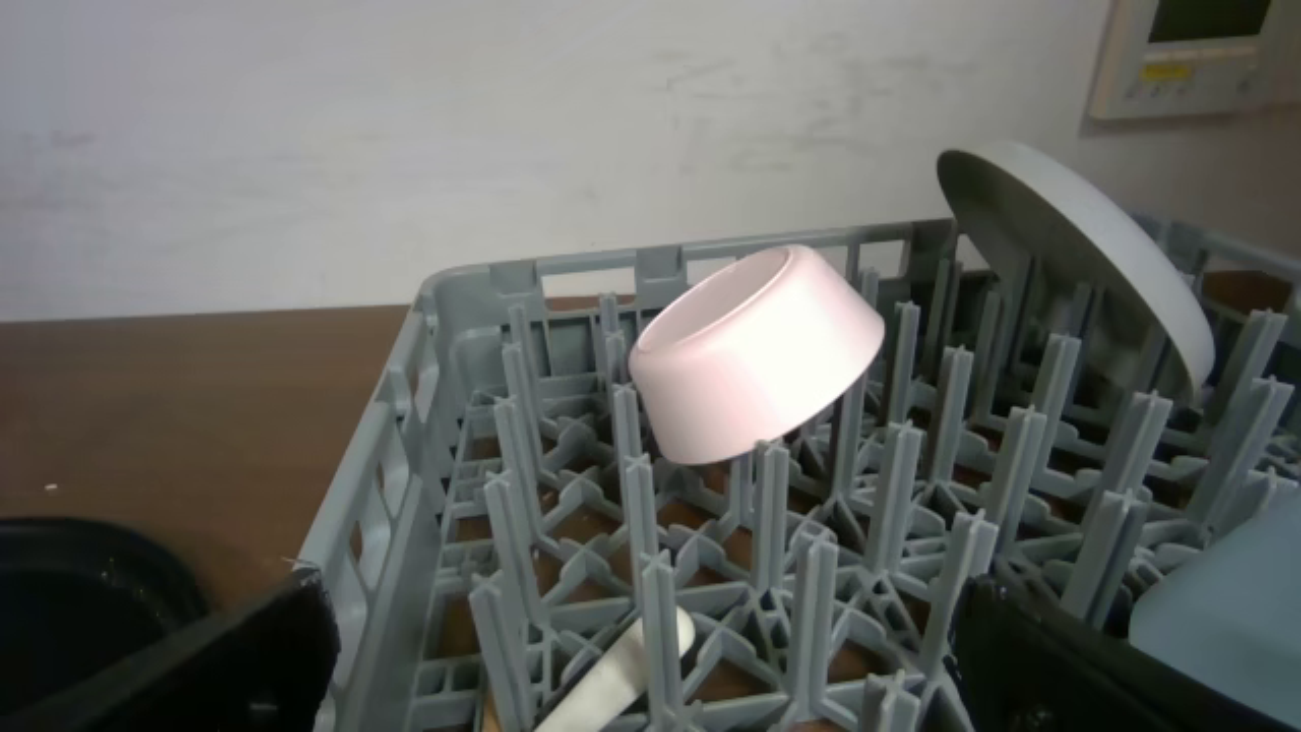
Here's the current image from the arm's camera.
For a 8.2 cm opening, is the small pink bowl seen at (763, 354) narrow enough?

No

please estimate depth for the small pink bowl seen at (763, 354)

10.3 in, roughly.

